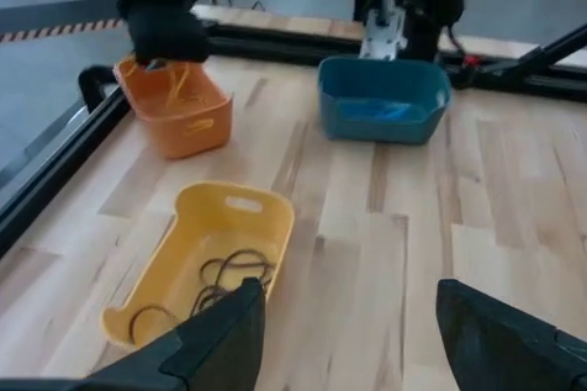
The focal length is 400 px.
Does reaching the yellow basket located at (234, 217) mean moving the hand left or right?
Left, as far as I can tell.
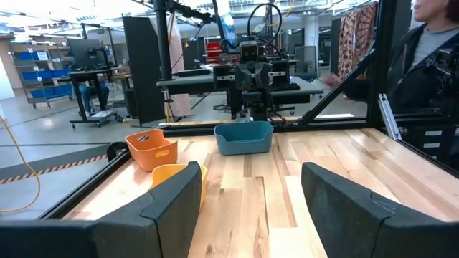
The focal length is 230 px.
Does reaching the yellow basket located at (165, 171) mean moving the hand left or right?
Left, as far as I can tell.
